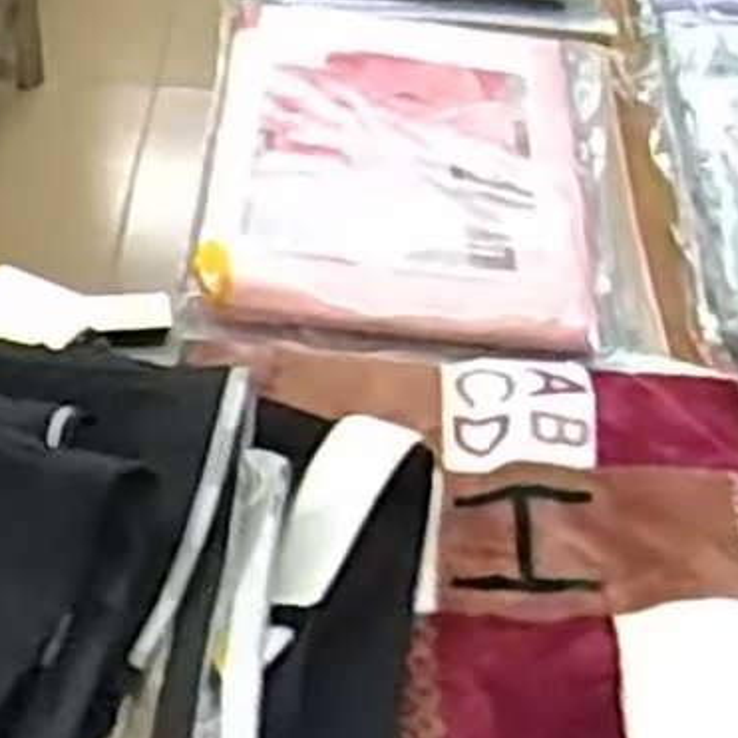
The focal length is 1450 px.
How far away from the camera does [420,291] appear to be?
93.7 cm

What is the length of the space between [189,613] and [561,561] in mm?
204

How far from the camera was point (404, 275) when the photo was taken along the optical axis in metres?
0.94

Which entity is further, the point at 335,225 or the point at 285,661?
the point at 335,225

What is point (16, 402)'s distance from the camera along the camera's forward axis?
55.2cm

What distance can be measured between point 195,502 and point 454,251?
45.3 centimetres

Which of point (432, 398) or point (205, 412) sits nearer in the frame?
point (205, 412)

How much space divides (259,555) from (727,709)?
0.650 feet

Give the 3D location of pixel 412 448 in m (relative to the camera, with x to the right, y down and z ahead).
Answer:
(0.019, 0.034, 0.647)

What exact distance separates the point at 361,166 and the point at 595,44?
1.124 feet

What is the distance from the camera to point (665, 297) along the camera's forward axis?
104.3cm

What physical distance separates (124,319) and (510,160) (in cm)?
39.3

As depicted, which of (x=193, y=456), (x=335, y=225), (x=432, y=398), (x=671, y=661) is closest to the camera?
(x=193, y=456)

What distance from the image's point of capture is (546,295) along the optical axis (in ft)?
3.08

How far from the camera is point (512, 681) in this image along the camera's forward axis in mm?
612

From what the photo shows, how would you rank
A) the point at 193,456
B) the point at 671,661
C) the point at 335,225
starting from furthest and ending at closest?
the point at 335,225, the point at 671,661, the point at 193,456

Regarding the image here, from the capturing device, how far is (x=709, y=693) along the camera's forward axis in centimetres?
61.1

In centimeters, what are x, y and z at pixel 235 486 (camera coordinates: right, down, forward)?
(-4.9, 4.2, 54.6)

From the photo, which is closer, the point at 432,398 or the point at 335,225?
the point at 432,398

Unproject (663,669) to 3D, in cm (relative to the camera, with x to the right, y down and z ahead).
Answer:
(12.1, 12.2, 61.6)

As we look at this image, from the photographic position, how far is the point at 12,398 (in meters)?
0.56

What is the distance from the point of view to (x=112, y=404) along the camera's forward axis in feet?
1.79

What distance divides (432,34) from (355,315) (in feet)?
1.10
